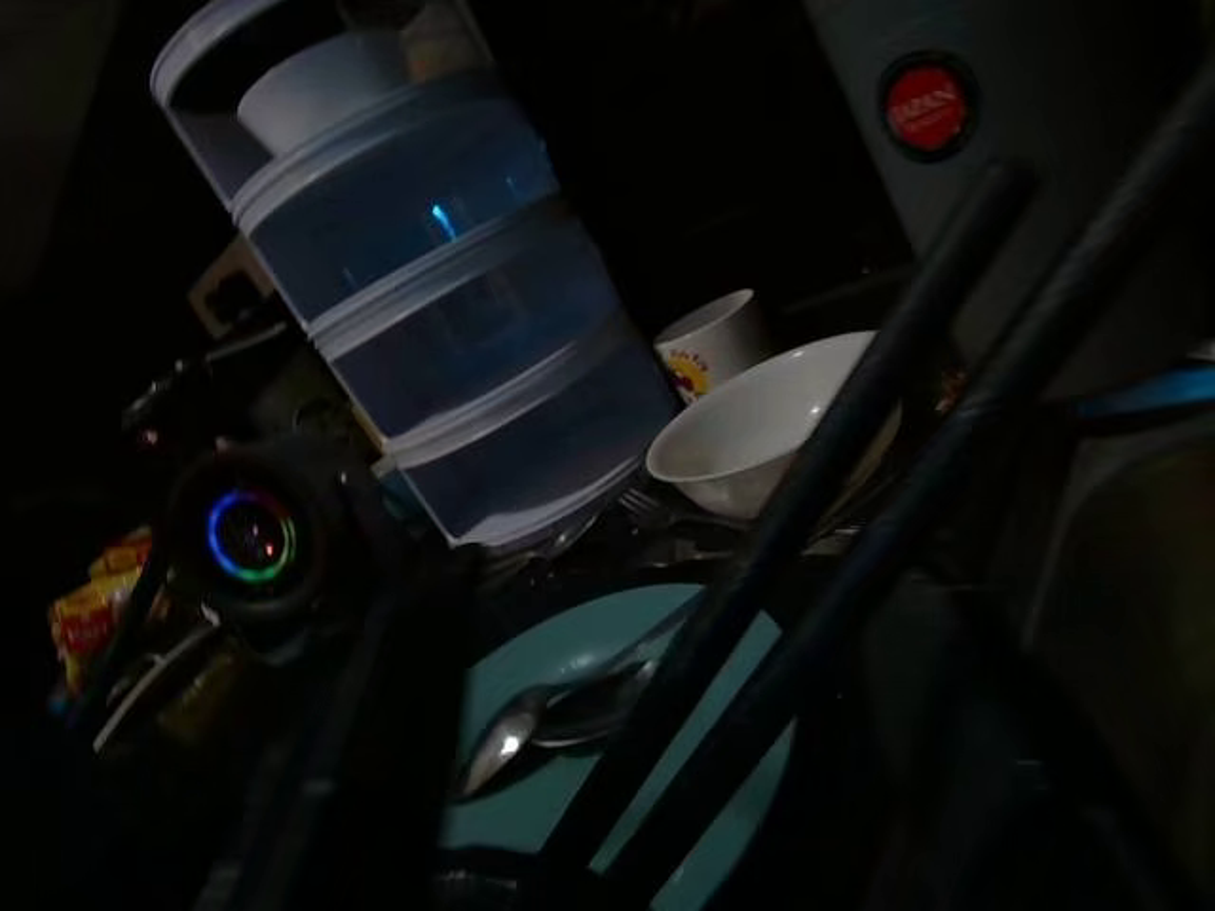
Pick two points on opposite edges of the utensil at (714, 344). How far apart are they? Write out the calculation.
Physical size ≈ 7.7 cm
Endpoints: (668, 369), (762, 319)
Size in pixels = √((762 - 668)² + (369 - 319)²) = 106 px
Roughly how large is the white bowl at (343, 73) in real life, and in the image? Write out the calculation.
Physical size ≈ 11.8 cm
Endpoints: (247, 127), (400, 42)
Size in pixels = √((400 - 247)² + (127 - 42)²) = 175 px
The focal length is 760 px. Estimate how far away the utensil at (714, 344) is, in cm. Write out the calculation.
Depth = focal length · physical size / size in pixels = 760 · 7.7 / 106 = 55.2 cm
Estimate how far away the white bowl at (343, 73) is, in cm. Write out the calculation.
Depth = focal length · physical size / size in pixels = 760 · 11.8 / 175 = 51.2 cm
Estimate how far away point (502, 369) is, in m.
0.564
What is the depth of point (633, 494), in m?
0.530
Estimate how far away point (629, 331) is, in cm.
60.3
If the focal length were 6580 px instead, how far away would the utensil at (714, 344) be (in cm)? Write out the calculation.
Depth = focal length · physical size / size in pixels = 6580 · 7.7 / 106 = 478.0 cm
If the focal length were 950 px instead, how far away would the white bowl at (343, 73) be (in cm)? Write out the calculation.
Depth = focal length · physical size / size in pixels = 950 · 11.8 / 175 = 64.1 cm
